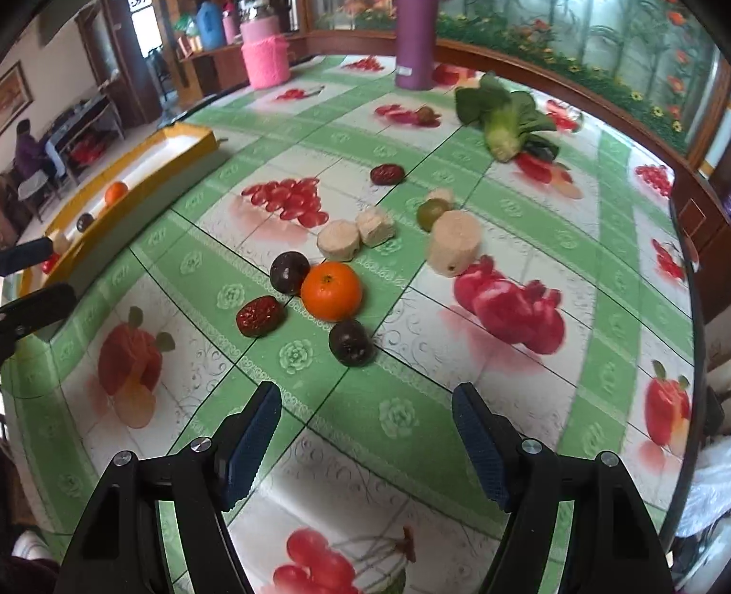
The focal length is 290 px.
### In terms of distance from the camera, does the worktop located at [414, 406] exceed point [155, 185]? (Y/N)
N.

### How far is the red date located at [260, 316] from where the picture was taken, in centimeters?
Approximately 16.2 cm.

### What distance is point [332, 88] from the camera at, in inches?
Approximately 15.1 in.

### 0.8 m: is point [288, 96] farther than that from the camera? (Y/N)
N.

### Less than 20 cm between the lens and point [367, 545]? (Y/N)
Y.

